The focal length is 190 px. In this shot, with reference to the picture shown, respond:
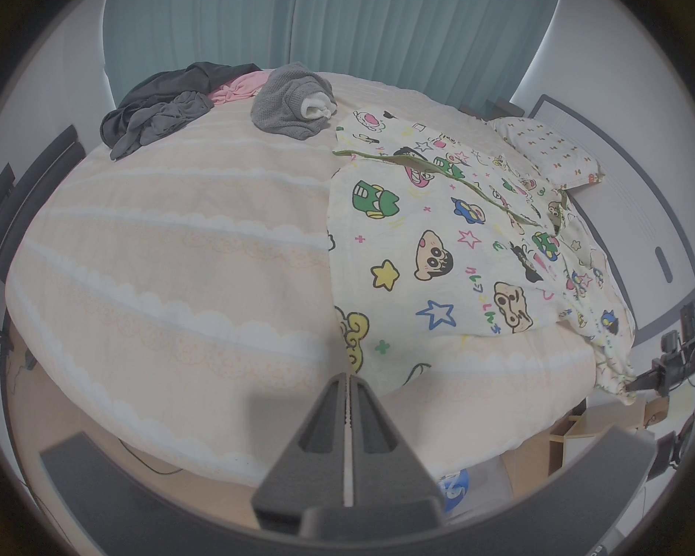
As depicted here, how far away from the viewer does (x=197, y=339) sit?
0.092m

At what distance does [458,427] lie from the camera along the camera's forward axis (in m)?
0.095

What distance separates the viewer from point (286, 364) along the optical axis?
98mm

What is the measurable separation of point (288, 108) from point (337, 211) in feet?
0.675

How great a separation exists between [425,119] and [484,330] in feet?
1.936

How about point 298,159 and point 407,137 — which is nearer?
point 298,159

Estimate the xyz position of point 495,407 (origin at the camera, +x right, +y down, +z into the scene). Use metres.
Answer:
(0.112, 0.097, 0.104)

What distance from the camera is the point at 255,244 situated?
0.132 metres

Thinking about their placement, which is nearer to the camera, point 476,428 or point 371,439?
point 371,439

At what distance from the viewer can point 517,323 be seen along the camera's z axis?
12.4 centimetres

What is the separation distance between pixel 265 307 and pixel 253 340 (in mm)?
21

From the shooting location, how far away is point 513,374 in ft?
0.381

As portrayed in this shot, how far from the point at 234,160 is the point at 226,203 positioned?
3.31 inches

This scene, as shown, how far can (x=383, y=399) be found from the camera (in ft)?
0.321

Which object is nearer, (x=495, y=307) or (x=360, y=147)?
(x=495, y=307)

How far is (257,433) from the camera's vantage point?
7.8 cm

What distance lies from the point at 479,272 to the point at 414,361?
10.1cm

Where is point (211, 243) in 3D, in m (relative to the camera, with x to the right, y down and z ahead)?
(-0.103, -0.026, 0.125)

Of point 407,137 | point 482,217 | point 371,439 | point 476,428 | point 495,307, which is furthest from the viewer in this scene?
point 407,137

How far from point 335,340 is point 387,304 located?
41 millimetres

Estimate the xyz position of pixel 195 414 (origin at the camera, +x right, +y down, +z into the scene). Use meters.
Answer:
(-0.084, 0.075, 0.074)

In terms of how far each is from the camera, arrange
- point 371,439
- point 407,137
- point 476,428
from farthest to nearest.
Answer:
1. point 407,137
2. point 476,428
3. point 371,439

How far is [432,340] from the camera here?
0.383 feet
